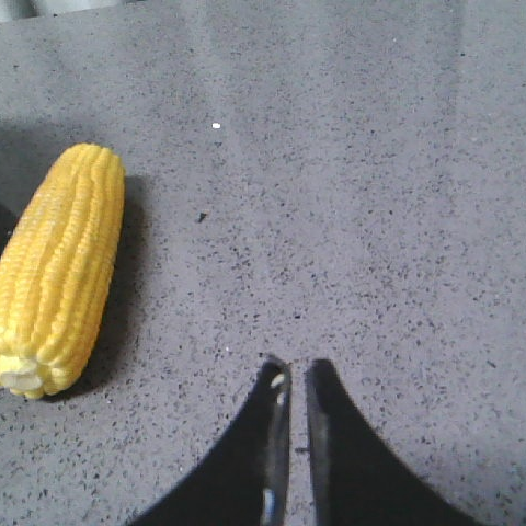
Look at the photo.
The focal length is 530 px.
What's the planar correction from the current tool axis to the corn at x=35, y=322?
Shift 0.104 meters to the left and 0.032 meters down.
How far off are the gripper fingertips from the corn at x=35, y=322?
I estimate 0.145 meters.
